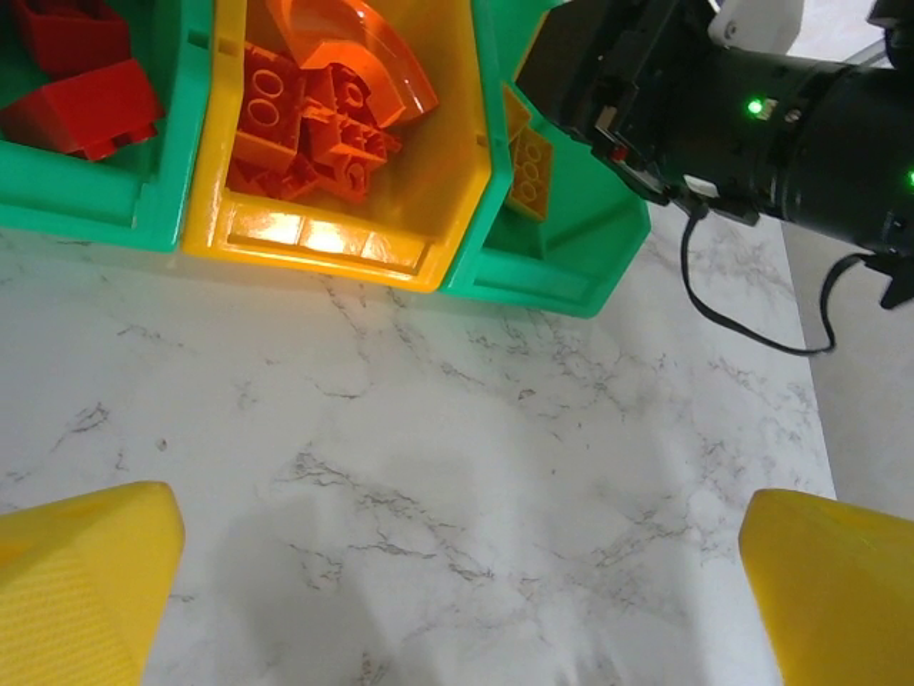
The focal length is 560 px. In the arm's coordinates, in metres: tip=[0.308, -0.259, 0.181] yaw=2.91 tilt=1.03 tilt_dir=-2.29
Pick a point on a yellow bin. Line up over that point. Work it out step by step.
Yellow bin: pixel (397, 239)
Going straight down, the gripper lands at: (206, 525)
Gap right in the picture ≈ 0.053 m
Gap up in the picture ≈ 0.127 m
Picture right, in the arm's axes = (cos(yaw), sin(yaw)) = (cos(2.91), sin(2.91)) = (-0.973, 0.230)
Picture up, in the arm's axes = (-sin(yaw), cos(yaw)) = (-0.230, -0.973)
Move = gap right × picture right + gap up × picture up = 0.053 × (-0.973, 0.230) + 0.127 × (-0.230, -0.973) = (-0.081, -0.111) m
Goal = tip + move = (0.308, -0.259) + (-0.081, -0.111) = (0.227, -0.370) m
Distance to move = √((-0.081)² + (-0.111)²) = 0.137 m
Lined up already (within 0.02 m)? 0.137 ≥ 0.02, so no
